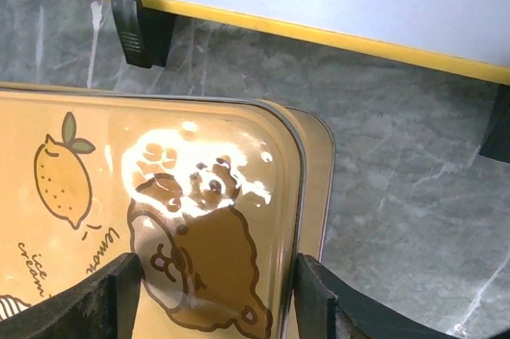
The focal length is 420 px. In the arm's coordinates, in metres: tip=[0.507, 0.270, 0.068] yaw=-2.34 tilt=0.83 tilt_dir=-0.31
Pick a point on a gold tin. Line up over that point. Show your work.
Gold tin: at (76, 176)
Where the gripper would land: (217, 263)
Error right in the image ≈ -0.050 m
Error up in the image ≈ 0.031 m
Image right, in the arm's axes = (cos(yaw), sin(yaw)) = (cos(-2.34), sin(-2.34)) = (-0.696, -0.718)
Image up, in the arm's axes = (-sin(yaw), cos(yaw)) = (0.718, -0.696)
Move = error right × image right + error up × image up = -0.050 × (-0.696, -0.718) + 0.031 × (0.718, -0.696) = (0.057, 0.014) m
Target = tip + move = (0.507, 0.270) + (0.057, 0.014) = (0.564, 0.284) m
Length of the move = √(0.057² + 0.014²) = 0.059 m
Lined up to begin with (within 0.02 m)? 0.059 ≥ 0.02, so no
